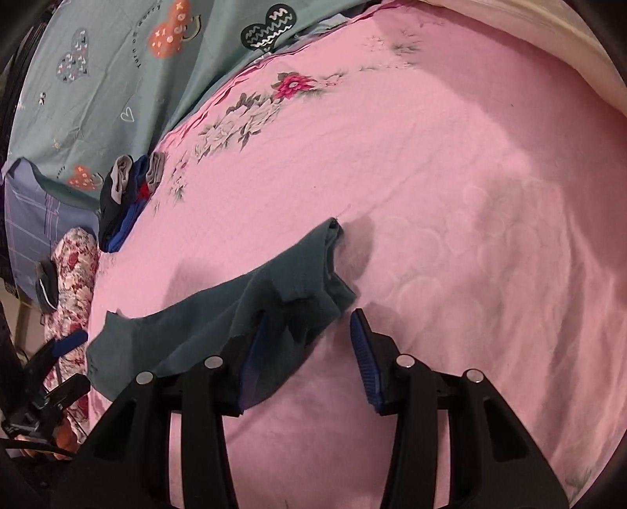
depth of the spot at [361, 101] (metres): 0.23
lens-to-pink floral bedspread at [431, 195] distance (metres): 0.14
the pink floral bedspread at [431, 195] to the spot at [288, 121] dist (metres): 0.22
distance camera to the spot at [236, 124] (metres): 0.36
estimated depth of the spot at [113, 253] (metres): 0.55
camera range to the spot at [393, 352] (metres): 0.08
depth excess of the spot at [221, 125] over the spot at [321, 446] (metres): 0.28
